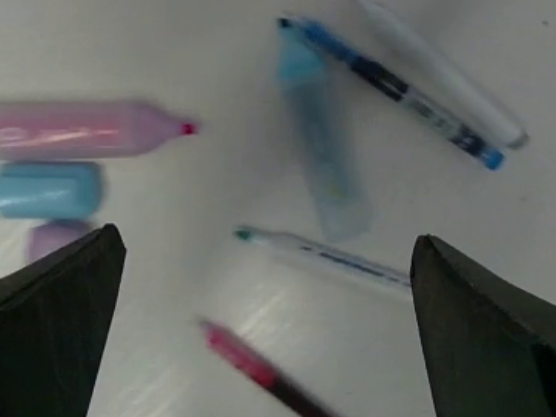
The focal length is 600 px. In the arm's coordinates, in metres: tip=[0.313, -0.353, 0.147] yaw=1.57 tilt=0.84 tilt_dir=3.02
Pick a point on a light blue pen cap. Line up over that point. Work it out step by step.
Light blue pen cap: pixel (25, 188)
Where the gripper would land: (240, 199)
Offset right in the picture ≈ -0.091 m
Offset up in the picture ≈ 0.006 m
Picture right, in the arm's axes = (cos(yaw), sin(yaw)) = (cos(1.57), sin(1.57)) = (0.001, 1.000)
Picture up, in the arm's axes = (-sin(yaw), cos(yaw)) = (-1.000, 0.001)
Move = offset right × picture right + offset up × picture up = -0.091 × (0.001, 1.000) + 0.006 × (-1.000, 0.001) = (-0.006, -0.091) m
New position = tip + move = (0.313, -0.353) + (-0.006, -0.091) = (0.307, -0.444) m
Length of the move = √((-0.006)² + (-0.091)²) = 0.091 m
Lined up to begin with (within 0.02 m)? 0.091 ≥ 0.02, so no
